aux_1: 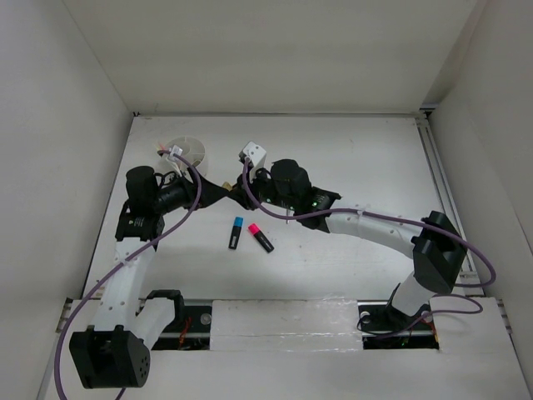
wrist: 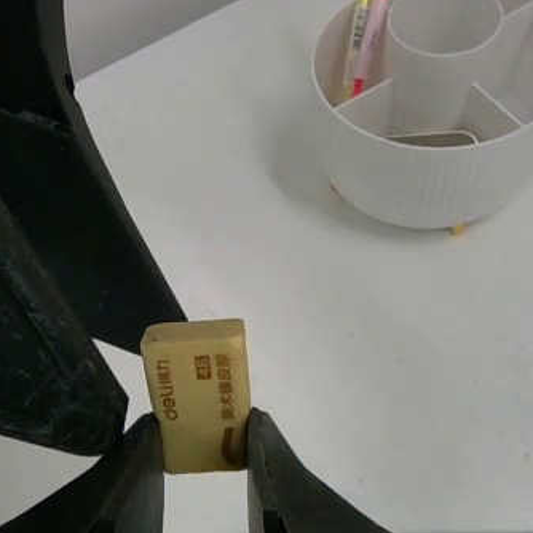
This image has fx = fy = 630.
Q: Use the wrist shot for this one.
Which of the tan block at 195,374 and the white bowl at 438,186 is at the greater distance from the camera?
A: white bowl
